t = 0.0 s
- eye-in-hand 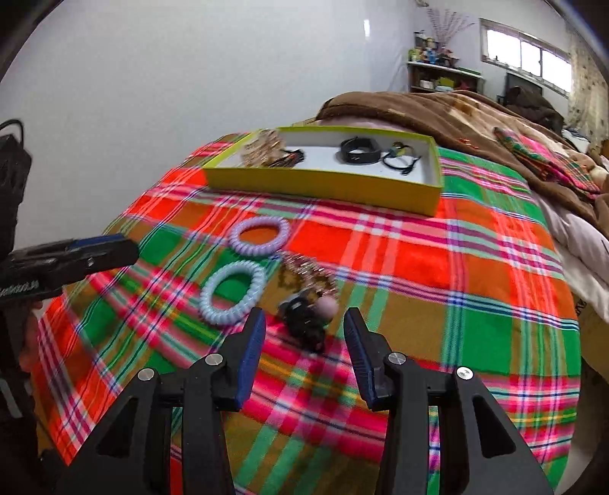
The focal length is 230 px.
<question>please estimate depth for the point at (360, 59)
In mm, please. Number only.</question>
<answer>1175</answer>
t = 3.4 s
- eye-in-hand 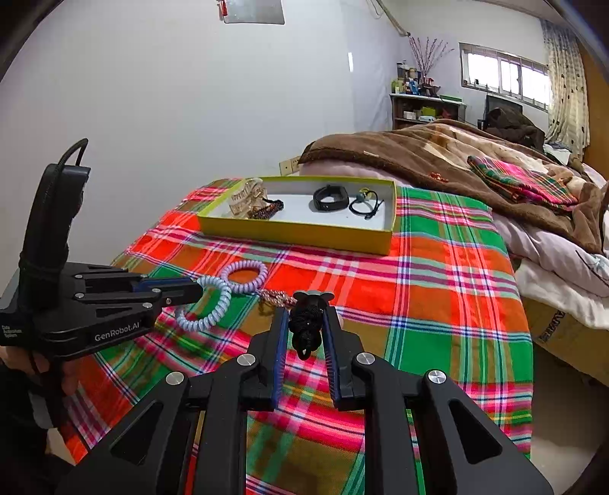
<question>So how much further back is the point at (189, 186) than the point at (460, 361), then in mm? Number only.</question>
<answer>820</answer>
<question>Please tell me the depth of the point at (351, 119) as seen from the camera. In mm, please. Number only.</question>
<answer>1564</answer>
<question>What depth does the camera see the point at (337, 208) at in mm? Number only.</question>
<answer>341</answer>
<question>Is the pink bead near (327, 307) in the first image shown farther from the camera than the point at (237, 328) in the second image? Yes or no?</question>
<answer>No.</answer>
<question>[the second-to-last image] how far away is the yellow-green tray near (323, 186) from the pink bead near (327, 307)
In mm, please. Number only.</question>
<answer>131</answer>
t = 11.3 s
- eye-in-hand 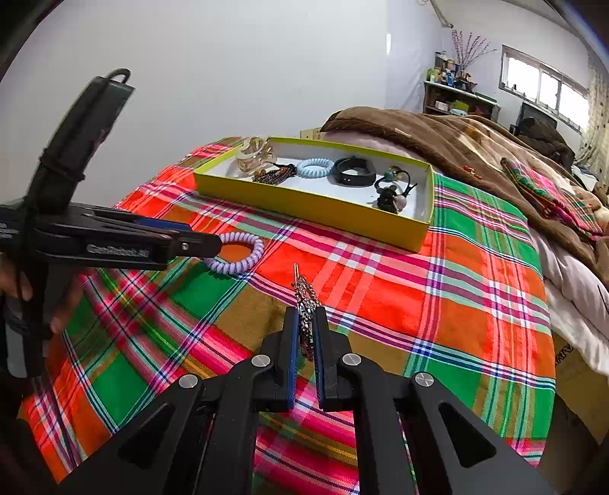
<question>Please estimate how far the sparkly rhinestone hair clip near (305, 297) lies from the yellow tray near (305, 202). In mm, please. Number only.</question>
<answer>108</answer>
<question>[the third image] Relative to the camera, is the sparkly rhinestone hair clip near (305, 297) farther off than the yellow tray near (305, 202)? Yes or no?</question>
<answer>No.</answer>
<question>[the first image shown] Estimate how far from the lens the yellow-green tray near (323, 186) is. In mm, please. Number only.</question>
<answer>223</answer>
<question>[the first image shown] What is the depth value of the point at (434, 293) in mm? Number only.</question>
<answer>142</answer>
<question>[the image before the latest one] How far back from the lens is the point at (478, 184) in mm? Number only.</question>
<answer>463</answer>
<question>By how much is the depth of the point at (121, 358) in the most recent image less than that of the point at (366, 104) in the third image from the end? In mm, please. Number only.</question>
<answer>335</answer>
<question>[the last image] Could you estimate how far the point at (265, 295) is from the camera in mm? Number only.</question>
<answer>168</answer>
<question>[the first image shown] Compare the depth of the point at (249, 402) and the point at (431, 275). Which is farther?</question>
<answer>point at (431, 275)</answer>
